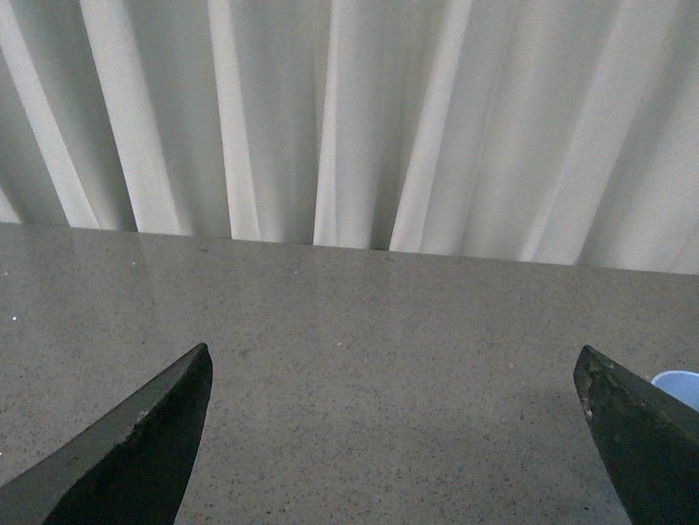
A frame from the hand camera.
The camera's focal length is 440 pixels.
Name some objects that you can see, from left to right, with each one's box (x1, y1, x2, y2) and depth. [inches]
1. white curtain: [0, 0, 699, 273], 21.7 in
2. blue cup: [651, 371, 699, 411], 12.8 in

